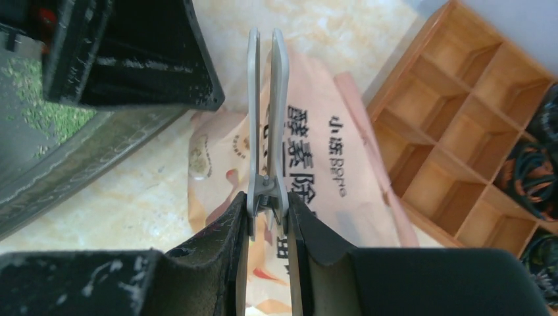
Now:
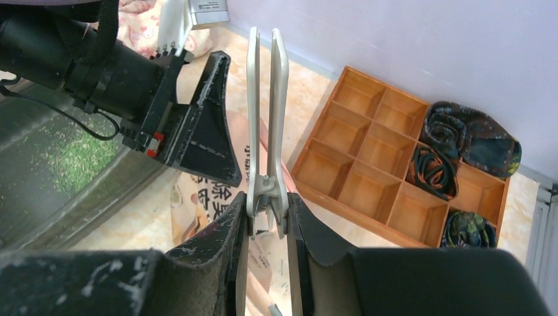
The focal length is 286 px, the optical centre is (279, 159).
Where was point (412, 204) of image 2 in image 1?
[485, 208]
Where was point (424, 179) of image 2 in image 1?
[521, 189]
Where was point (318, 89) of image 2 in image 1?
[399, 26]
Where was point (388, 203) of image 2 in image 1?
[459, 205]
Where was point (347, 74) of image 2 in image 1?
[451, 14]
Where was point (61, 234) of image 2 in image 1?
[32, 203]
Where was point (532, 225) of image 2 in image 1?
out of view
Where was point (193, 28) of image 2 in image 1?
out of view
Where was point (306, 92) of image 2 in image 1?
[382, 29]
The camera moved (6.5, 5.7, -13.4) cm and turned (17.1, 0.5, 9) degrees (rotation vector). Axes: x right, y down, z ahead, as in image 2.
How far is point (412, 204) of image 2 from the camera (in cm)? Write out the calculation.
Same point in image 1: (485, 208)
Lens distortion: small
Without the rotation = (485, 208) rotated by (-17.1, -0.5, -9) degrees = (511, 265)
Disparity in x = 511 − 412 = 99 px
Pixels from centre = 511 − 279 = 232 px
Depth = (focal length × move right − pixels from centre × move ahead) / disparity = (286 × 6.5 − 232 × (-13.4)) / 99 = (1859 − (-3108.8)) / 99 = 4967.8 / 99 = 50.2 cm
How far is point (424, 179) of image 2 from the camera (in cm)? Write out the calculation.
Same point in image 1: (521, 189)
Lens distortion: small
Without the rotation = (521, 189) rotated by (-17.1, -0.5, -9) degrees = (539, 238)
Disparity in x = 539 − 424 = 115 px
Pixels from centre = 539 − 279 = 260 px
Depth = (focal length × move right − pixels from centre × move ahead) / disparity = (286 × 6.5 − 260 × (-13.4)) / 115 = (1859 − (-3484)) / 115 = 5343 / 115 = 46.5 cm
